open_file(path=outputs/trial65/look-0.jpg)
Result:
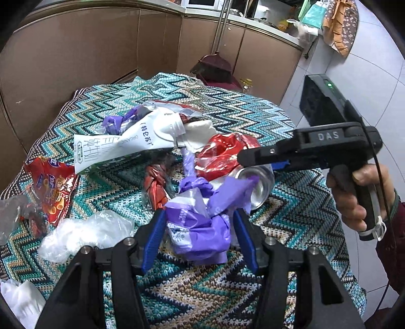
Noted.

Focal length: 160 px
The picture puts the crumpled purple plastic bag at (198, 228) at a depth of 11.0 centimetres.
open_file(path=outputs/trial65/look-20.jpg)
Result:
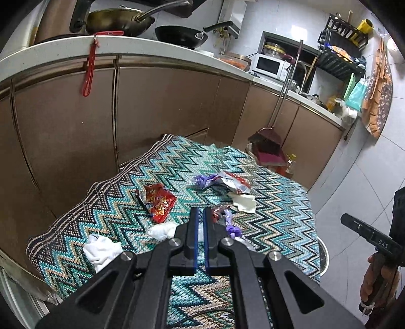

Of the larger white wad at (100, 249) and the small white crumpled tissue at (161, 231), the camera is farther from the small white crumpled tissue.
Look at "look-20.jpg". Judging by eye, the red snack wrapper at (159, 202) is 31.1 centimetres from the camera.
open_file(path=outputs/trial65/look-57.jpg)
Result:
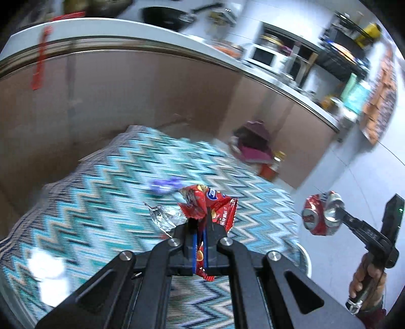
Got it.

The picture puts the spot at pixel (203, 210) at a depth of 10.9 centimetres.
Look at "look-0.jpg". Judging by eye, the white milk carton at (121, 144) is 12.9 centimetres from the camera.
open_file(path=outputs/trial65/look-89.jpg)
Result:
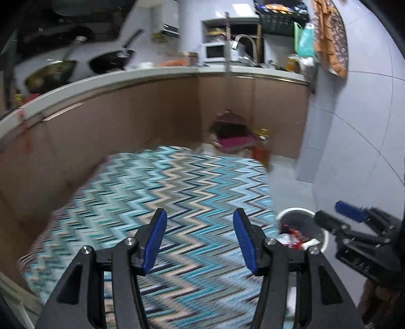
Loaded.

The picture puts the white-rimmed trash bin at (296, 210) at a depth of 54.8 centimetres.
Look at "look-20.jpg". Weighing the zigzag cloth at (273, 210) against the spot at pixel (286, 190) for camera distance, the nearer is the zigzag cloth at (273, 210).
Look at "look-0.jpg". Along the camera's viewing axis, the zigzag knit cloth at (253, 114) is 31.2 centimetres out.
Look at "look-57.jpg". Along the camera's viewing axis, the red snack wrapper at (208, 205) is 12.0 centimetres out.
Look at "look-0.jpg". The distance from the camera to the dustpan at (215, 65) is 78.1 centimetres.
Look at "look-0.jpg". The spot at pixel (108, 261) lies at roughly 6.3 centimetres from the camera.
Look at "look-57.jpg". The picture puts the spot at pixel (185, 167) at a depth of 40.3 centimetres.
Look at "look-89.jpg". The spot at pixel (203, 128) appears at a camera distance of 139.7 centimetres.
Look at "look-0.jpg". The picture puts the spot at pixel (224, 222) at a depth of 11.7 centimetres.
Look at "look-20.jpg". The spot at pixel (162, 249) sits 7.2 centimetres from the camera.
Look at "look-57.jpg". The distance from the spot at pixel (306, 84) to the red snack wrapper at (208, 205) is 177.5 centimetres.
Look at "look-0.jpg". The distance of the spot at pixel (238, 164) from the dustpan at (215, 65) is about 87.2 centimetres.
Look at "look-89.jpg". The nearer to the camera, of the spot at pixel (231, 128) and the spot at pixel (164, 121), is the spot at pixel (164, 121).
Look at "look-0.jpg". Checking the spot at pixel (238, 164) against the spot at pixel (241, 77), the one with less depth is the spot at pixel (238, 164).
